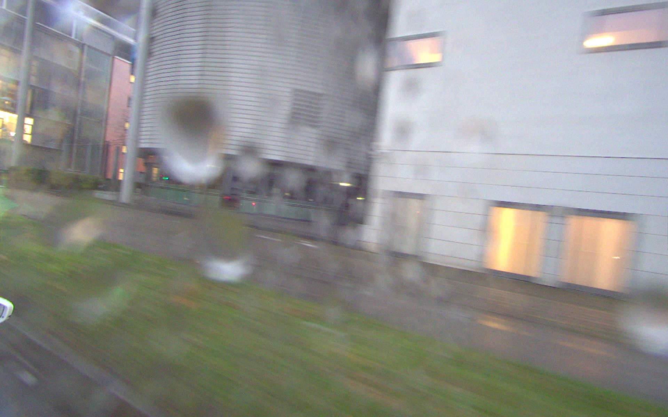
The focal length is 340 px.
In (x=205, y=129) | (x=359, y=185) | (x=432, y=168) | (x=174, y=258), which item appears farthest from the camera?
(x=359, y=185)

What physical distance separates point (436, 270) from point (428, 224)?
1693 mm

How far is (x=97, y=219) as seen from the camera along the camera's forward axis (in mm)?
12190

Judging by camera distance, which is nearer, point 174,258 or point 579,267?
point 174,258

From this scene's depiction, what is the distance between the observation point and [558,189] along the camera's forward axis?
963cm

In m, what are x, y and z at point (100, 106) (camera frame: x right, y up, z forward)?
(-33.51, 15.28, 48.99)

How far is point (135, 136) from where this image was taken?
20.0 m

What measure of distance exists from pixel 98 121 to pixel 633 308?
59318mm

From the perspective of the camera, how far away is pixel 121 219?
12.8 m

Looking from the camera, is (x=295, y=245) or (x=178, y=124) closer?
(x=295, y=245)

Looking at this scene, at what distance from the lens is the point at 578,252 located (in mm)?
9378

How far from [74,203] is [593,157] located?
2180cm

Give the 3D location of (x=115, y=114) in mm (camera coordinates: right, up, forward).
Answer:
(-32155, 14565, 50140)

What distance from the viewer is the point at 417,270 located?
9581 mm

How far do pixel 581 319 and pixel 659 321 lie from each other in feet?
6.26

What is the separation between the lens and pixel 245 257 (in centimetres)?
838

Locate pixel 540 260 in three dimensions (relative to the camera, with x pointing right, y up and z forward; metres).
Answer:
(5.84, -1.18, 9.78)

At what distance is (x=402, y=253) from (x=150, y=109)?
19484mm

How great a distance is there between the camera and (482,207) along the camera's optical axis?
10590 millimetres

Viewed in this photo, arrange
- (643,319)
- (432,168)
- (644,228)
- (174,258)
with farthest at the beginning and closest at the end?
1. (432,168)
2. (644,228)
3. (643,319)
4. (174,258)

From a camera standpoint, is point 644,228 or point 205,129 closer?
point 644,228

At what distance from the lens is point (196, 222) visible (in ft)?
49.1

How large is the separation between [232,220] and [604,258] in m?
14.6
